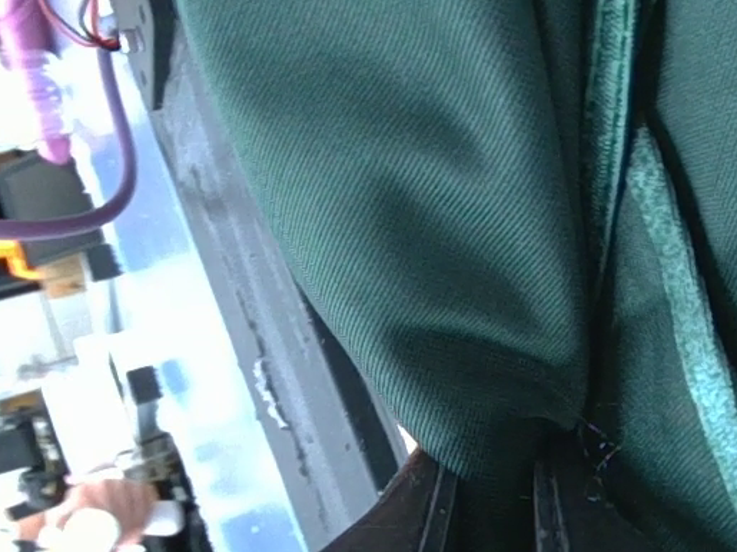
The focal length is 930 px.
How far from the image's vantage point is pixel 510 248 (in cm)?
11.4

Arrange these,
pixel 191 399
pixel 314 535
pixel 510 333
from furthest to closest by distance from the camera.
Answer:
pixel 191 399 > pixel 314 535 > pixel 510 333

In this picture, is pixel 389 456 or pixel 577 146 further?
pixel 389 456

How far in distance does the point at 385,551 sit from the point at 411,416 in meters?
0.029

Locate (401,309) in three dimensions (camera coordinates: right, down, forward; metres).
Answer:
(0.004, 0.004, 0.116)

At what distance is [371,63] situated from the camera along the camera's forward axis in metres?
0.114

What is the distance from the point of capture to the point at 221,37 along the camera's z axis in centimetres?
12.0

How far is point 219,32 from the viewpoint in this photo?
12.0 cm

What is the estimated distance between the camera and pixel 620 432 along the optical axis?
120 mm

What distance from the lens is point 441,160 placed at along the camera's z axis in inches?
4.46

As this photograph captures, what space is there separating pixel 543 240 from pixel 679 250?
0.058ft

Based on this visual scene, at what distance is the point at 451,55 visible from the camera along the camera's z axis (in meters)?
0.109

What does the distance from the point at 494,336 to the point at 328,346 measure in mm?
163

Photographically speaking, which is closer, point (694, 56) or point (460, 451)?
point (694, 56)

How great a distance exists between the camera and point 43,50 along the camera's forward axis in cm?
80.0

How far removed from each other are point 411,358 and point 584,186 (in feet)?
0.101

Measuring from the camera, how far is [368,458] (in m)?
0.269

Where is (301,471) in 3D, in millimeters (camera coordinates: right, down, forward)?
(-24, 72, 342)

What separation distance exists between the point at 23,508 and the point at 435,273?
3.614ft

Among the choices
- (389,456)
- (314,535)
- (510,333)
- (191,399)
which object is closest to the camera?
(510,333)

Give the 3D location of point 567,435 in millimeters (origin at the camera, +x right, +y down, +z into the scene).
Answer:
(28, 23, 127)

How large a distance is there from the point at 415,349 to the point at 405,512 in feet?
0.073

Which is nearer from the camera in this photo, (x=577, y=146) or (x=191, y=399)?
(x=577, y=146)
